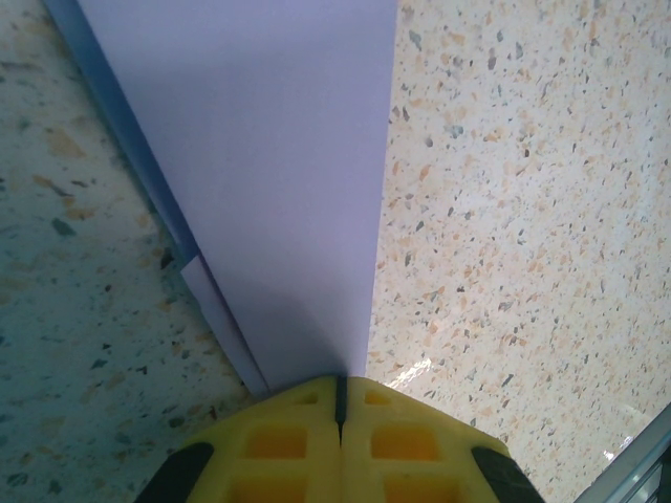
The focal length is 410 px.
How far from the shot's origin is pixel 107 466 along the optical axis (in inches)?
2.82

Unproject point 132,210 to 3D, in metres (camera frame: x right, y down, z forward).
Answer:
(-0.032, -0.006, 0.064)

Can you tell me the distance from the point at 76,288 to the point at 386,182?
0.198 ft

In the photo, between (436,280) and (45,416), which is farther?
(436,280)

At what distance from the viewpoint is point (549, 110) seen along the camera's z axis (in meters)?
0.110

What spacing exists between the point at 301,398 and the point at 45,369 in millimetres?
43

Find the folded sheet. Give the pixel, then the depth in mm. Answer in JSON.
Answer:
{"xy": [283, 157], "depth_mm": 69}

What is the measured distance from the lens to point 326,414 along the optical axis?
0.236ft

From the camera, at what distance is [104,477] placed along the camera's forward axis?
0.072 metres

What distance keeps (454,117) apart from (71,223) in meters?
0.079

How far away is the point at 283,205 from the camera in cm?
7.2

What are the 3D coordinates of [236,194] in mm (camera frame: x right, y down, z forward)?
(-16, -9, 67)

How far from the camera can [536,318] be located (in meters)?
0.132

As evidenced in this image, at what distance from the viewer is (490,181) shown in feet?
0.343

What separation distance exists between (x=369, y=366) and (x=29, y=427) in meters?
0.066

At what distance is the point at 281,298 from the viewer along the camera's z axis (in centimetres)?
7.6

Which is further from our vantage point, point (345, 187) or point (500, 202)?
point (500, 202)

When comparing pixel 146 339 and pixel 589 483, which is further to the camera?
pixel 589 483
